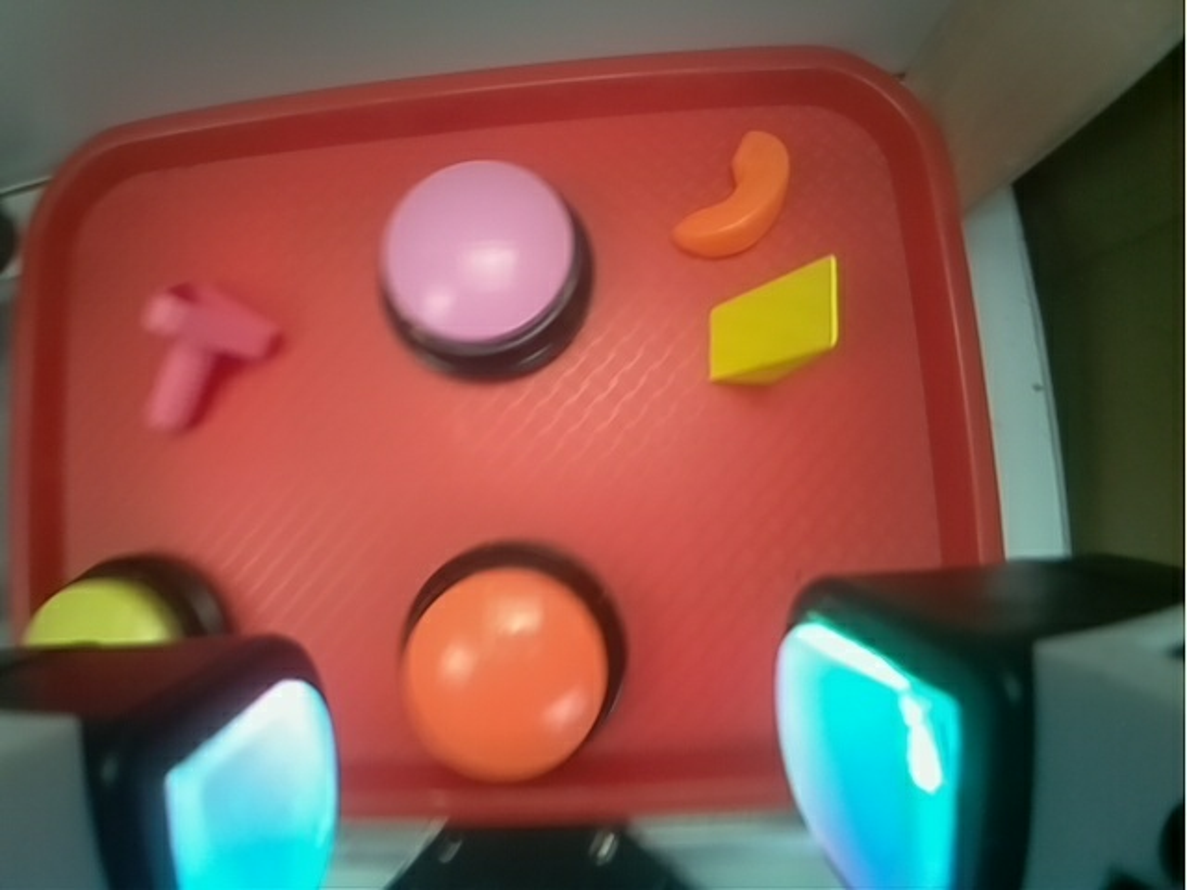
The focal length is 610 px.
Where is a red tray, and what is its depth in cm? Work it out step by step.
Location: (340, 468)
Edges: (475, 75), (523, 820)
Span in the image = √((523 − 475)² + (820 − 75)²) = 747 px
Actual span ≈ 30.9 cm
Depth = focal length × actual span / span in the image = 610 × 30.9 / 747 = 25.2 cm
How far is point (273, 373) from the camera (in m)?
0.261
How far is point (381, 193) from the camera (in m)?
0.268
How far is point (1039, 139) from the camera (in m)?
0.191
